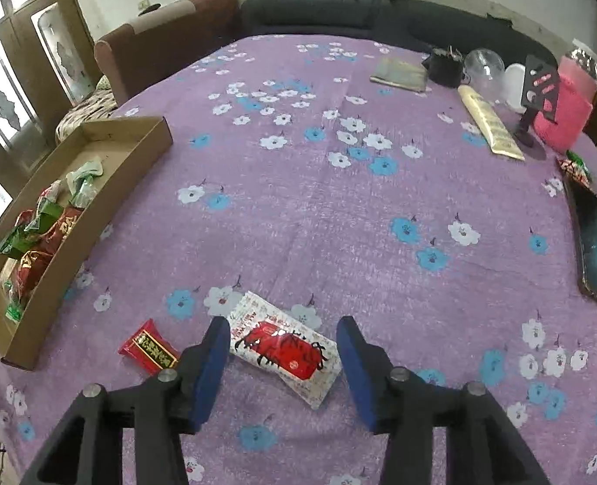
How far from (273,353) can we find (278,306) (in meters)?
0.03

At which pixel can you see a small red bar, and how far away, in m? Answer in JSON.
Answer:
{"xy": [148, 348], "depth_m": 0.131}

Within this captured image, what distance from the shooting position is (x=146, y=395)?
0.06 metres

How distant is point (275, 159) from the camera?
23.7 centimetres

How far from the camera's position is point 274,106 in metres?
0.29

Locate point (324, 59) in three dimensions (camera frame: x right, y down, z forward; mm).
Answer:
(51, -325, 395)

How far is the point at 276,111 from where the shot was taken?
28.6 cm

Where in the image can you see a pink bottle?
(568, 102)

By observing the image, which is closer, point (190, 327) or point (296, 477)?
point (296, 477)

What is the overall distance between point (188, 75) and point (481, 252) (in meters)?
0.53

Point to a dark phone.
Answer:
(594, 245)

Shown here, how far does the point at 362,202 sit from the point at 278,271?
0.277ft

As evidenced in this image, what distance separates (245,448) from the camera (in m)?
0.11

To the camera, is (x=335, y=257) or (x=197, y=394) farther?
(x=335, y=257)

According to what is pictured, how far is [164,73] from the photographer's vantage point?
1096 millimetres

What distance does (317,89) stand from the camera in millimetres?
316

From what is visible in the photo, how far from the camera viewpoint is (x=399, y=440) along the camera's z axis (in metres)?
0.05

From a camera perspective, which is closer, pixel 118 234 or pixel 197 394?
pixel 197 394

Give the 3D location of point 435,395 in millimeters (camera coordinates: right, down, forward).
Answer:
(43, 47, 65)

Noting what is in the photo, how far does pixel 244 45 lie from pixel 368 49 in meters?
0.28

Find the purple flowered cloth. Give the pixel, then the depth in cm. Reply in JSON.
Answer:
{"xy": [329, 219], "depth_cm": 19.4}

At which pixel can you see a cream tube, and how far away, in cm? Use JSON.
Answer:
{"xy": [490, 126], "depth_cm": 23.8}

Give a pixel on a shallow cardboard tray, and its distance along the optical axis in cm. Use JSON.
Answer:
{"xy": [67, 272], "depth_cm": 17.0}
